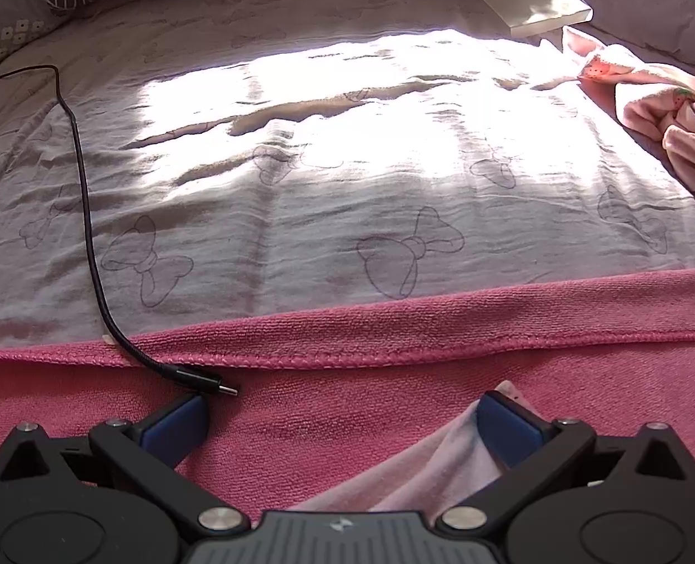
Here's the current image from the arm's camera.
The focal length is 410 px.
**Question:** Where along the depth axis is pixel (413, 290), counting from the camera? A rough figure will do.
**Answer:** 7 inches

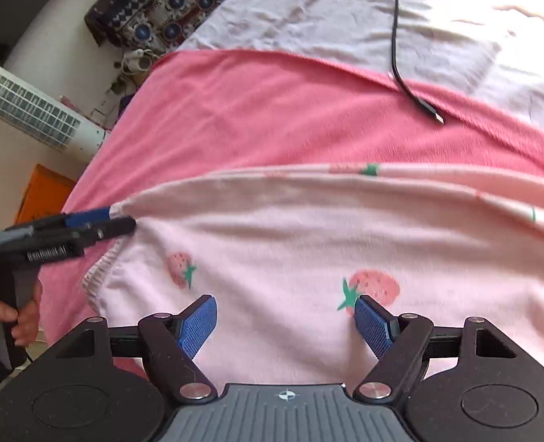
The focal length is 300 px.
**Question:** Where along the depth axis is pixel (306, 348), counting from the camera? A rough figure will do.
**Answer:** 7 inches

